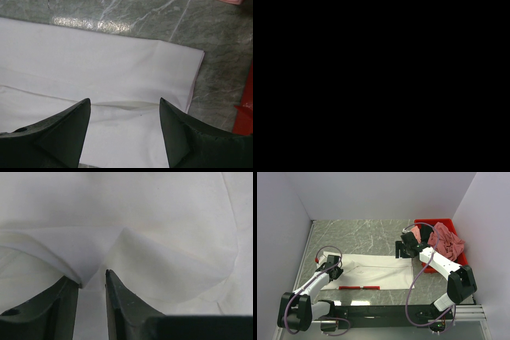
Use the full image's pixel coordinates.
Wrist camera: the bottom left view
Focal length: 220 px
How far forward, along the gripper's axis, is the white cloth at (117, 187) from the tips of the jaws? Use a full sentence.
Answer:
For the fingertips to be even with the white cloth at (117, 187), the arm must advance 4.6 cm.
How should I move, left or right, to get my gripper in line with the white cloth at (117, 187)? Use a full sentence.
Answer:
In the photo, the white cloth at (117, 187) is found to the right of the gripper.
